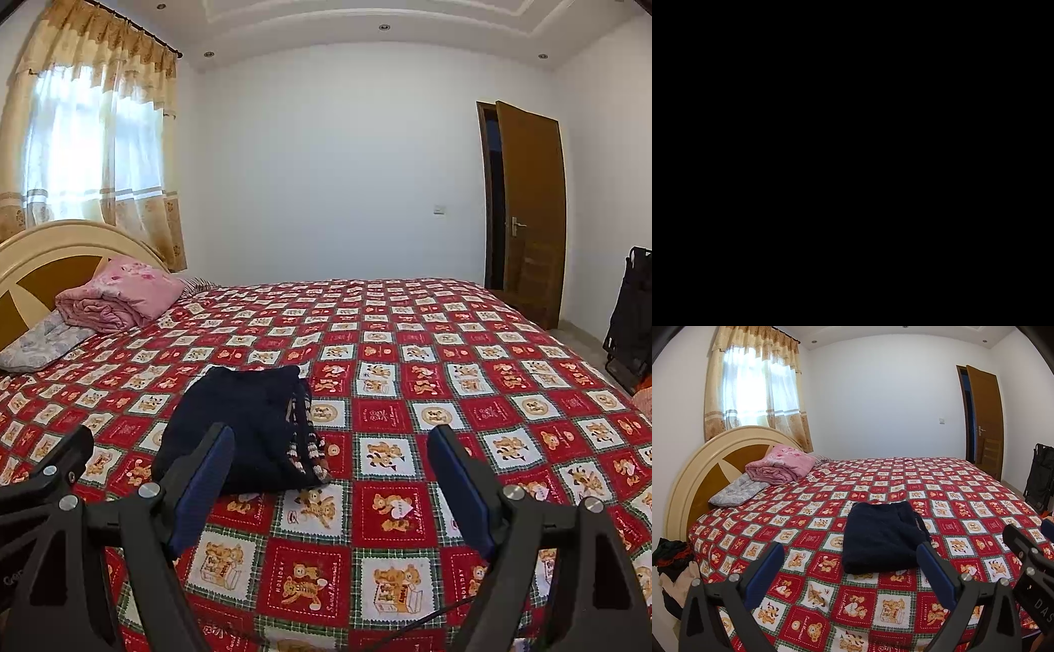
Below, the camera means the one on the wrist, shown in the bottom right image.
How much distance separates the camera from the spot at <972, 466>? 1.052 m.
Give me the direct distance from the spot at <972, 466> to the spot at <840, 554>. 1.282 m.
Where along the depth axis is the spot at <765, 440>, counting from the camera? 1.302 m.
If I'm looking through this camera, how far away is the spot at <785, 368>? 1.412 m.
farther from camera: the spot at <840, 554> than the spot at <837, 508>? Nope.
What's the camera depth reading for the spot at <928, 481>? 0.807 m.
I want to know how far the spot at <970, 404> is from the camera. 1.700 m.
